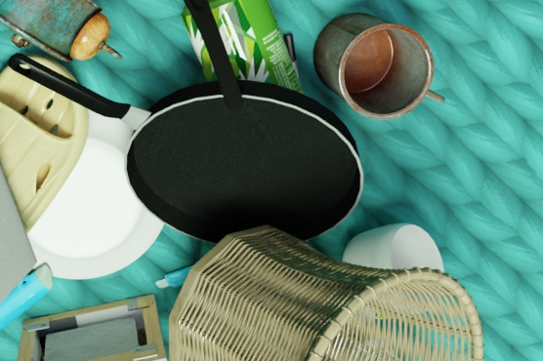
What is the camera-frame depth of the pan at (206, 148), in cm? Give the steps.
Edge pixels: (11, 68), (322, 106)
Real size across the view ~ 29.1 cm
Size in pixels = sqrt((322 - 11)**2 + (106 - 68)**2) = 313 px
Focal length ~ 900 px
Depth = focal length * real size / size in pixels = 900 * 29.1 / 313 = 83.7 cm
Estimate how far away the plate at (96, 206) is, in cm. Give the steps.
Edge pixels: (129, 127), (56, 277)
Real size across the view ~ 17.1 cm
Size in pixels = sqrt((129 - 56)**2 + (277 - 127)**2) = 167 px
Depth = focal length * real size / size in pixels = 900 * 17.1 / 167 = 92.2 cm
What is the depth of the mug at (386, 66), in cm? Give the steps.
Edge pixels: (313, 66), (434, 66)
Real size across the view ~ 11.7 cm
Size in pixels = 434 - 313 = 121 px
Depth = focal length * real size / size in pixels = 900 * 11.7 / 121 = 87.0 cm
